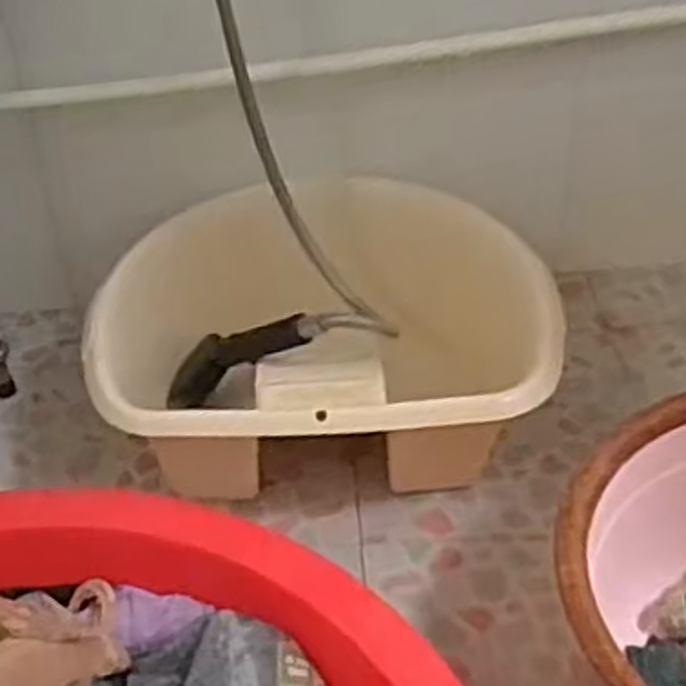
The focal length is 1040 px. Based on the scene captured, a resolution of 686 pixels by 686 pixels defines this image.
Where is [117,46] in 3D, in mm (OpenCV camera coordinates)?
(-238, -307, 1095)

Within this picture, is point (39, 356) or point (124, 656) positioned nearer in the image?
point (124, 656)

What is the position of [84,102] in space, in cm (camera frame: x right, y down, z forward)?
(-28.0, -25.7, 111.9)

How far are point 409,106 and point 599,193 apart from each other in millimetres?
242

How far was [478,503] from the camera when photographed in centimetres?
102.7

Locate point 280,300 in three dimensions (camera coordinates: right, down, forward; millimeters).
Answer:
(-67, -42, 1079)

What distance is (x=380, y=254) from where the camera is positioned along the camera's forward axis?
3.801 ft

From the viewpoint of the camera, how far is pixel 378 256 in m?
1.160

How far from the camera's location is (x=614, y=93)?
117.1 cm

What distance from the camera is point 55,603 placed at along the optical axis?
0.798 meters

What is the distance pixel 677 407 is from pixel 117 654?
1.668 ft

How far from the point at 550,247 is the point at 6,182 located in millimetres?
635

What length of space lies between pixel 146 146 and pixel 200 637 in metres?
0.622

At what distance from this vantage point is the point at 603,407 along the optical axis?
3.625 ft

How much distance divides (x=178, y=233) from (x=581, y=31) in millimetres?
450

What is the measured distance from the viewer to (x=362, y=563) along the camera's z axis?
3.214ft

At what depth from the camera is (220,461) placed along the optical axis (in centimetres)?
101.3

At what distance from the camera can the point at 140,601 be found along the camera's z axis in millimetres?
799

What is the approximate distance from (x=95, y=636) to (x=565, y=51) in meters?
0.764
